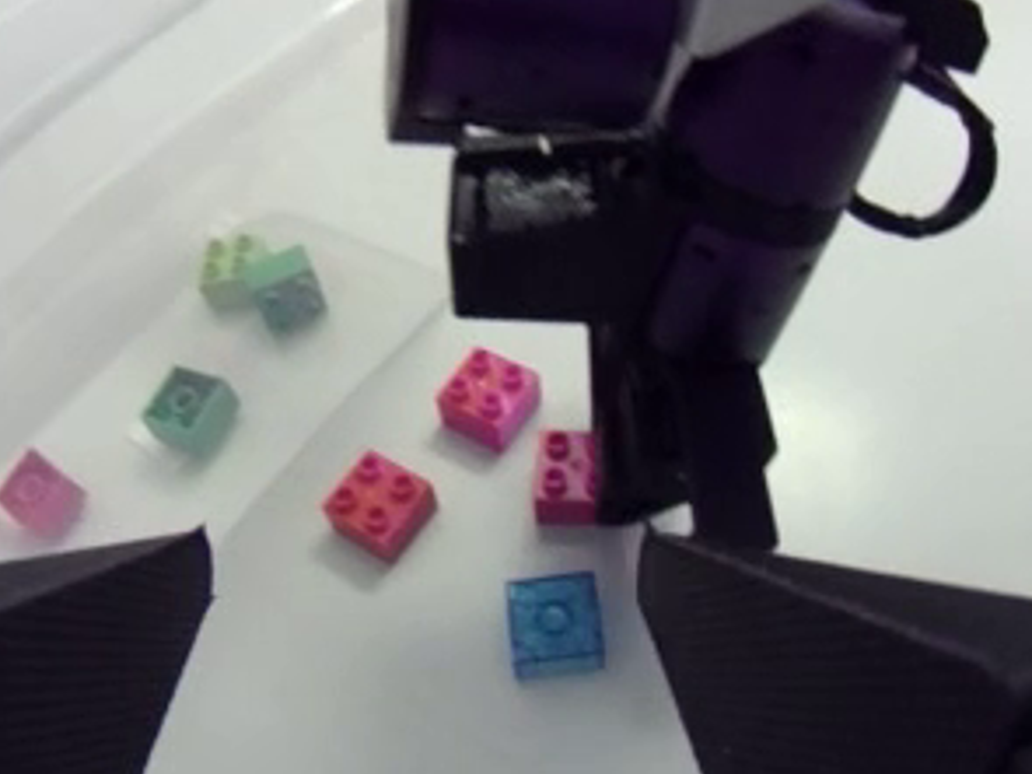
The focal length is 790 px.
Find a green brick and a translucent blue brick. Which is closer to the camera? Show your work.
Green brick: at (194, 404), depth ≈ 33.8 cm
Translucent blue brick: at (550, 600), depth ≈ 26.1 cm
Compare the depths: 26.1 < 33.8
Closer to the camera: translucent blue brick
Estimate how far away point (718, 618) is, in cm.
8.1
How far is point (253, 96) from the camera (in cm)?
21.0
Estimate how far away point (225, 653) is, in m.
0.286
